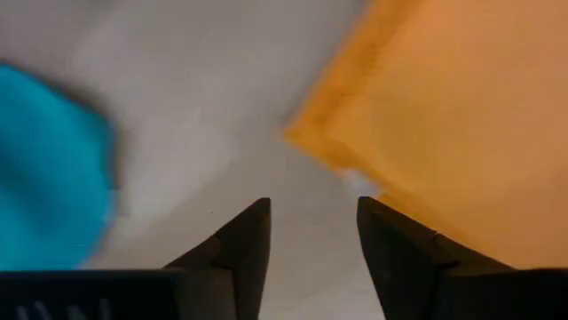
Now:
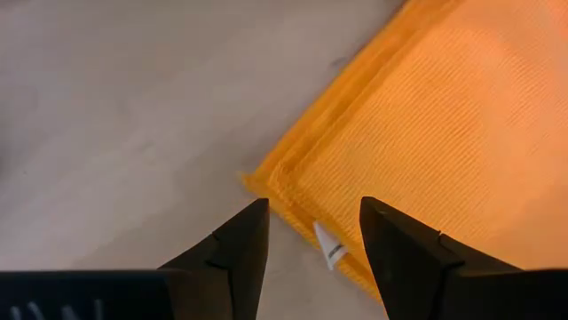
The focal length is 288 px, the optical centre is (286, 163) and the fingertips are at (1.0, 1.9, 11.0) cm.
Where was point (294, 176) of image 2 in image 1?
[327, 128]
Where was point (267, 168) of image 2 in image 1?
[302, 126]
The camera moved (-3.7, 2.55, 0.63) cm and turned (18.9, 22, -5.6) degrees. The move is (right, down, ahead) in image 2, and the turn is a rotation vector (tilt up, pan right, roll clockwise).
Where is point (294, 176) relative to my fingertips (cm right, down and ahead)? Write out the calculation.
Same point in image 1: (327, 128)
Lens distortion: small
Without the rotation = (327, 128) rotated by (-18.9, -22, 5.6) degrees = (212, 224)
Disparity in x = 212 - 294 = -82 px
Pixels from centre = 212 - 286 = -74 px
Depth = (focal length * move right - pixels from centre * move ahead) / disparity = (288 * (-3.7) - (-74) * 0.63) / (-82) = (-1065.6 - (-46.62)) / (-82) = -1018.98 / (-82) = 12.4 cm
Right of the camera = (x - centre x) * depth / focal length = (294 - 286) * 12.4 / 288 = 0.3 cm
Down from the camera = (y - centre y) * depth / focal length = (176 - 163) * 12.4 / 288 = 0.6 cm
Offset = (right, down, depth) - fingertips = (0.3, 0.6, 12.4) - (1.0, 1.9, 11.0) = (-0.7, -1.3, 1.4) cm
Would closing now pinch that exact spot? no
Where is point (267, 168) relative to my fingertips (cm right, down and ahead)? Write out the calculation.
Same point in image 1: (302, 126)
Lens distortion: small
Without the rotation = (302, 126) rotated by (-18.9, -22, 5.6) degrees = (185, 220)
Disparity in x = 185 - 267 = -82 px
Pixels from centre = 185 - 286 = -101 px
Depth = (focal length * move right - pixels from centre * move ahead) / disparity = (288 * (-3.7) - (-101) * 0.63) / (-82) = (-1065.6 - (-63.63)) / (-82) = -1001.97 / (-82) = 12.2 cm
Right of the camera = (x - centre x) * depth / focal length = (267 - 286) * 12.2 / 288 = -0.8 cm
Down from the camera = (y - centre y) * depth / focal length = (168 - 163) * 12.2 / 288 = 0.2 cm
Offset = (right, down, depth) - fingertips = (-0.8, 0.2, 12.2) - (1.0, 1.9, 11.0) = (-1.8, -1.7, 1.2) cm
Would closing now pinch that exact spot? no
